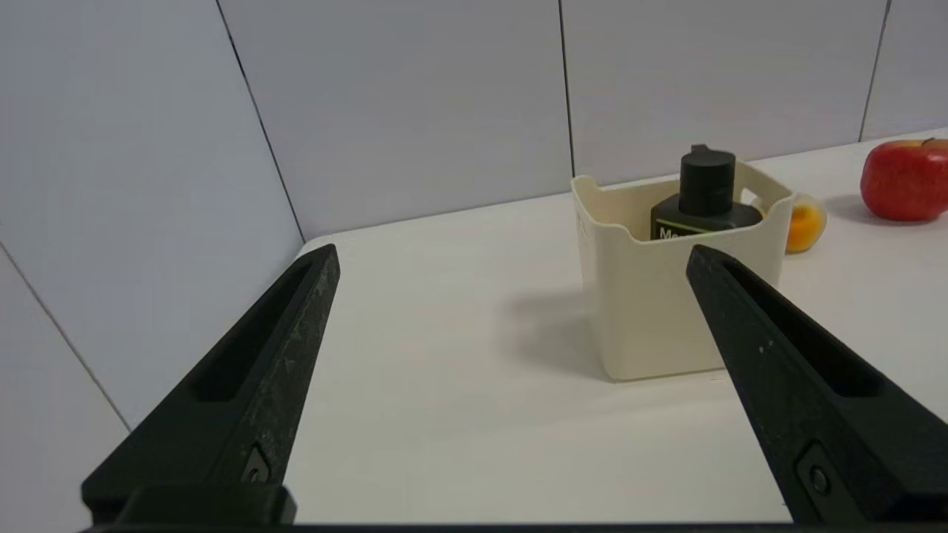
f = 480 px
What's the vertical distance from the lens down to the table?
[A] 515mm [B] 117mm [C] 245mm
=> C
